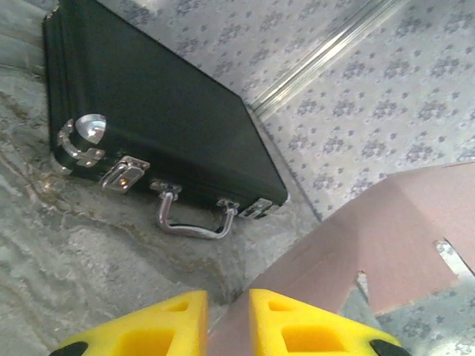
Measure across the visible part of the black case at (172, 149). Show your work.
Real size: about 30.5 cm
Edges: (45, 64), (267, 214)
Size in the image = sqrt((267 - 45)^2 + (214 - 64)^2) = 268 px
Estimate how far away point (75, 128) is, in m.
0.24
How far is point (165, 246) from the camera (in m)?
0.32
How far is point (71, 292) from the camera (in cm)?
22.4
